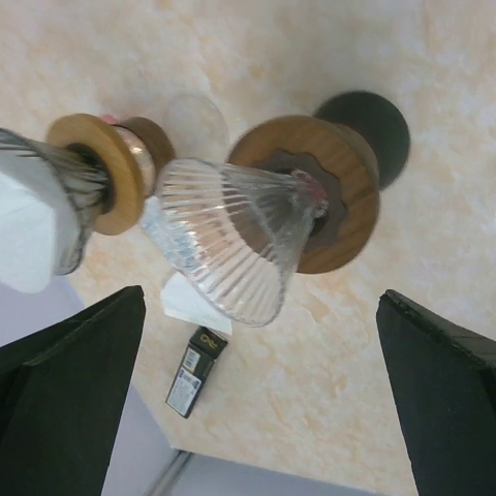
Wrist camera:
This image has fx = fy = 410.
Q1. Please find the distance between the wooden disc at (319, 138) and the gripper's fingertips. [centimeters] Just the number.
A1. 10.7

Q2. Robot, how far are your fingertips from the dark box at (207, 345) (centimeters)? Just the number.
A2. 42.6

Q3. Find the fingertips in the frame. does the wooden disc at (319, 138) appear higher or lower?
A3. higher

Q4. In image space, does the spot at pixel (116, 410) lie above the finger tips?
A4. no

